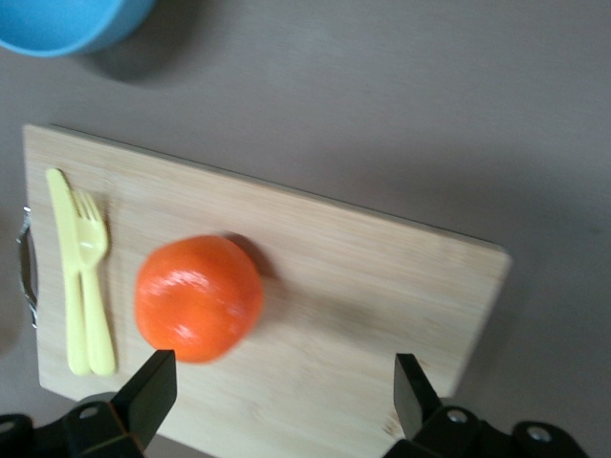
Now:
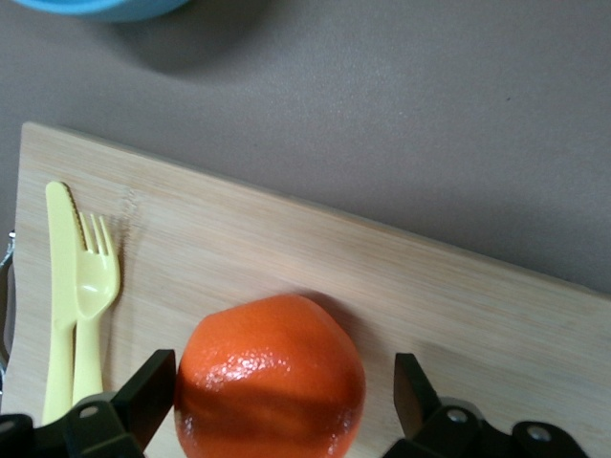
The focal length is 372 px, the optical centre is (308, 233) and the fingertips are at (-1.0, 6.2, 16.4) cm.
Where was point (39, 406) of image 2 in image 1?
[63, 334]
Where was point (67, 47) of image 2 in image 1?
[50, 64]
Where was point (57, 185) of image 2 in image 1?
[54, 170]
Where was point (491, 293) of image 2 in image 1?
[358, 232]
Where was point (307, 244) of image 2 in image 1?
[232, 204]
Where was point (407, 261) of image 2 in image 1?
[300, 213]
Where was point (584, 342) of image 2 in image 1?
[421, 264]
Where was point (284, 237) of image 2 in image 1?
[217, 201]
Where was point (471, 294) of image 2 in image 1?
[345, 234]
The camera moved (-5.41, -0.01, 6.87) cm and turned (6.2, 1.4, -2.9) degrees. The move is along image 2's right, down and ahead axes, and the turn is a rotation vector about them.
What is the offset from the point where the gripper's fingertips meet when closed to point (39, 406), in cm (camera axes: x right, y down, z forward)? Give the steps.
Same point in image 1: (63, 334)
Lens distortion: small
Without the rotation = (63, 334) rotated by (-6.2, -1.4, 2.9) degrees = (35, 367)
Disparity in y = 367 - 406 = -39 px
Pixels from centre = 367 - 233 = 134 px
Depth = (focal length * move down - pixels from centre * move ahead) / disparity = (372 * (-0.01) - 134 * 6.87) / (-39) = (-3.72 - 920.58) / (-39) = -924.3 / (-39) = 23.7 cm
Right of the camera ~ -17.4 cm
Down from the camera ~ 11.2 cm
From the fingertips = (right, down, depth) - fingertips = (-17.4, 11.2, 23.7) - (-1.0, 6.2, 16.4) = (-16.4, 5.0, 7.3) cm
Between the fingers? no
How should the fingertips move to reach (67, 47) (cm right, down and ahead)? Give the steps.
Same point in image 1: (50, 64)
Lens distortion: small
Without the rotation = (50, 64) rotated by (-6.2, -1.4, 2.9) degrees = (56, 96)
Disparity in y = 96 - 47 = 49 px
Pixels from centre = 96 - 233 = -137 px
Depth = (focal length * move down - pixels from centre * move ahead) / disparity = (372 * (-0.01) - (-137) * 6.87) / 49 = (-3.72 - (-941.19)) / 49 = 937.47 / 49 = 19.1 cm
Right of the camera ~ -12.6 cm
Down from the camera ~ -9.7 cm
From the fingertips = (right, down, depth) - fingertips = (-12.6, -9.7, 19.1) - (-1.0, 6.2, 16.4) = (-11.6, -15.9, 2.7) cm
Between the fingers? no
